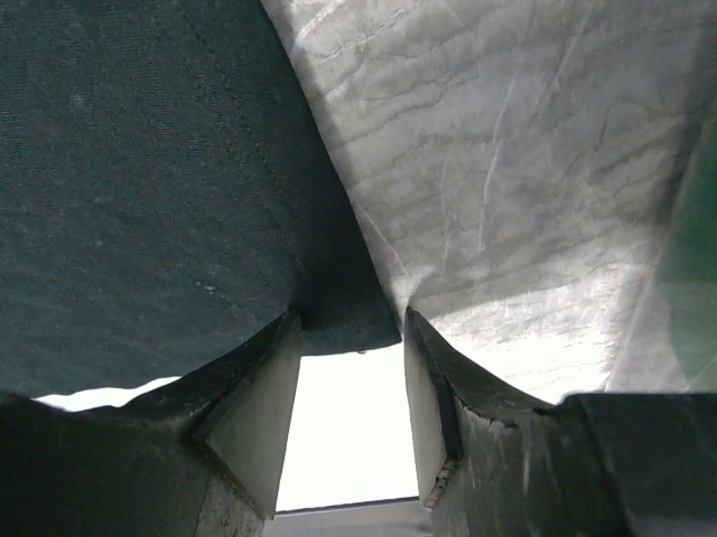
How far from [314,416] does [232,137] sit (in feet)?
0.459

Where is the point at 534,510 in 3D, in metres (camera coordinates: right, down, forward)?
(0.016, 0.024, 0.042)

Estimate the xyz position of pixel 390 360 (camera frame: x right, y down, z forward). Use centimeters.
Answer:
(0.9, 3.7, 17.1)

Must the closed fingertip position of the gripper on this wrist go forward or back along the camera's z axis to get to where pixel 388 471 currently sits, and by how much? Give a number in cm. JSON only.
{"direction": "forward", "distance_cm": 10.0}

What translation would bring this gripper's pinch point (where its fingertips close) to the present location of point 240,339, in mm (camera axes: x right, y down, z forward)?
(-41, 8, 9)

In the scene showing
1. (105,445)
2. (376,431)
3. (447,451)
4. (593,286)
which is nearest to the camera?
(105,445)

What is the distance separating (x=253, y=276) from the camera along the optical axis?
0.136 m

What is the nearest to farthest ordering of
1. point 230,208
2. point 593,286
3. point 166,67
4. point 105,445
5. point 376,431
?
point 105,445 → point 166,67 → point 230,208 → point 593,286 → point 376,431

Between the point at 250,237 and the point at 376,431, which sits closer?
the point at 250,237

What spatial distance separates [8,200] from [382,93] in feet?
0.335

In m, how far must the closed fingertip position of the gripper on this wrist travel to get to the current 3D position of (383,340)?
0.017

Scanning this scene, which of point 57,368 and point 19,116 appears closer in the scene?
point 19,116

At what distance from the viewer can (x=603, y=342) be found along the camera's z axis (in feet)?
0.540

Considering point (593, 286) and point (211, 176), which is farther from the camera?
point (593, 286)

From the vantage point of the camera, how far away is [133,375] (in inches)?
6.90

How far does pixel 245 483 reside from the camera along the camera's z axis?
0.085 metres

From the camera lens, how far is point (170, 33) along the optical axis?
0.088 meters

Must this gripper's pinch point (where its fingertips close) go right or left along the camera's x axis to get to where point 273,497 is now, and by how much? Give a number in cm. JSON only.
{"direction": "left", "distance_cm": 1.8}

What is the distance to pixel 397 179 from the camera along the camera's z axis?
11.3 cm

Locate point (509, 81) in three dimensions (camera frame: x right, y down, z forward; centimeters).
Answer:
(3.1, -4.0, 9.5)

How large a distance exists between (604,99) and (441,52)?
39 mm

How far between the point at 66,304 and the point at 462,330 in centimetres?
13.5

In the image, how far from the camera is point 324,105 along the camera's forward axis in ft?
0.325

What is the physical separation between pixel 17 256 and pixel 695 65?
18.3 centimetres

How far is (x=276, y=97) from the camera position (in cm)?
9.7

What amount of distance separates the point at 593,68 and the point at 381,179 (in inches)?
2.08

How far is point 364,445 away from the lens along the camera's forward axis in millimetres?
224
